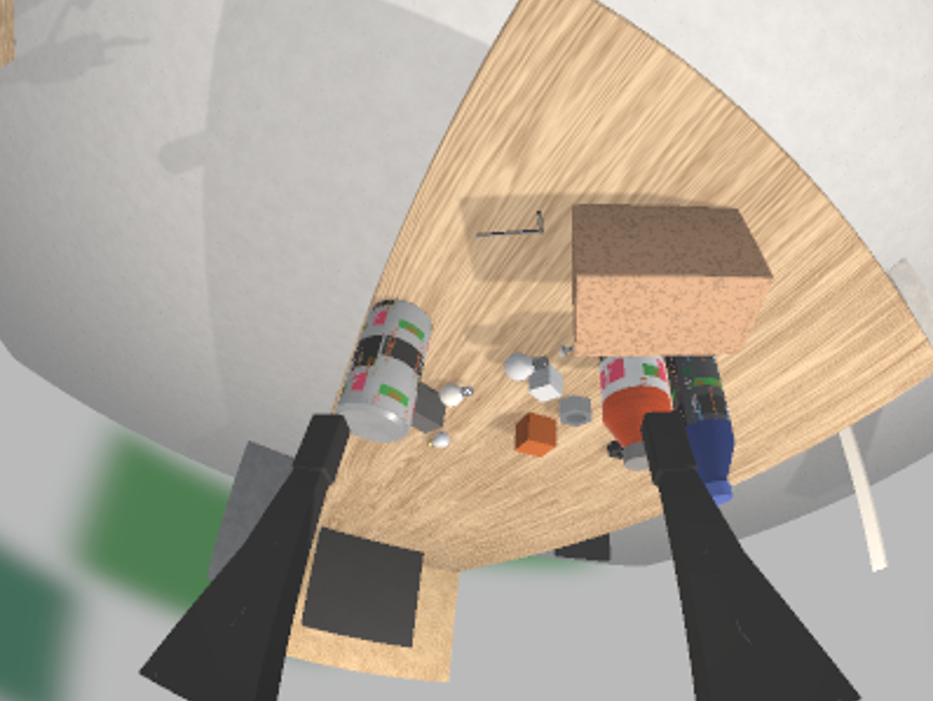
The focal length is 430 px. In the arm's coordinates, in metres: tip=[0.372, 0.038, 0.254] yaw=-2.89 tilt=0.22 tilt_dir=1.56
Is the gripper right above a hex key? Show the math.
Hex key: pixel (516, 230)
Going straight down, the gripper lands at: (526, 110)
Gap right in the picture ~ -0.010 m
Gap up in the picture ~ -0.100 m
Picture right, in the arm's axes = (cos(yaw), sin(yaw)) = (cos(-2.89), sin(-2.89)) = (-0.969, -0.249)
Picture up, in the arm's axes = (-sin(yaw), cos(yaw)) = (0.249, -0.969)
Move = gap right * picture right + gap up * picture up = -0.010 * (-0.969, -0.249) + (-0.100) * (0.249, -0.969) = (-0.015, 0.099) m
New position = tip + move = (0.372, 0.038) + (-0.015, 0.099) = (0.357, 0.137) m
Length of the move = sqrt((-0.015)**2 + 0.099**2) = 0.100 m
Lined up (within 0.02 m)? 0.100 >= 0.02, so no
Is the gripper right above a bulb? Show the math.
Bulb: pixel (523, 364)
Going straight down, the gripper lands at: (526, 110)
Gap right in the picture ~ -0.007 m
Gap up in the picture ~ -0.250 m
Picture right, in the arm's axes = (cos(yaw), sin(yaw)) = (cos(-2.89), sin(-2.89)) = (-0.969, -0.249)
Picture up, in the arm's axes = (-sin(yaw), cos(yaw)) = (0.249, -0.969)
Move = gap right * picture right + gap up * picture up = -0.007 * (-0.969, -0.249) + (-0.250) * (0.249, -0.969) = (-0.055, 0.244) m
New position = tip + move = (0.372, 0.038) + (-0.055, 0.244) = (0.317, 0.282) m
Length of the move = sqrt((-0.055)**2 + 0.244**2) = 0.250 m
Lined up (within 0.02 m)? 0.250 >= 0.02, so no
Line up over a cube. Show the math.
Cube: pixel (545, 383)
Going straight down, the gripper lands at: (526, 110)
Gap right in the picture ~ 0.015 m
Gap up in the picture ~ -0.278 m
Picture right, in the arm's axes = (cos(yaw), sin(yaw)) = (cos(-2.89), sin(-2.89)) = (-0.969, -0.249)
Picture up, in the arm's axes = (-sin(yaw), cos(yaw)) = (0.249, -0.969)
Move = gap right * picture right + gap up * picture up = 0.015 * (-0.969, -0.249) + (-0.278) * (0.249, -0.969) = (-0.084, 0.266) m
New position = tip + move = (0.372, 0.038) + (-0.084, 0.266) = (0.288, 0.304) m
Length of the move = sqrt((-0.084)**2 + 0.266**2) = 0.279 m
Lined up to begin with (within 0.02 m)? 0.279 >= 0.02, so no
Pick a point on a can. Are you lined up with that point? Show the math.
Can: pixel (385, 371)
Going straight down, the gripper lands at: (526, 110)
Gap right in the picture ~ -0.116 m
Gap up in the picture ~ -0.178 m
Picture right, in the arm's axes = (cos(yaw), sin(yaw)) = (cos(-2.89), sin(-2.89)) = (-0.969, -0.249)
Picture up, in the arm's axes = (-sin(yaw), cos(yaw)) = (0.249, -0.969)
Move = gap right * picture right + gap up * picture up = -0.116 * (-0.969, -0.249) + (-0.178) * (0.249, -0.969) = (0.068, 0.201) m
New position = tip + move = (0.372, 0.038) + (0.068, 0.201) = (0.440, 0.239) m
Length of the move = sqrt(0.068**2 + 0.201**2) = 0.212 m
Lined up (within 0.02 m)? 0.212 >= 0.02, so no
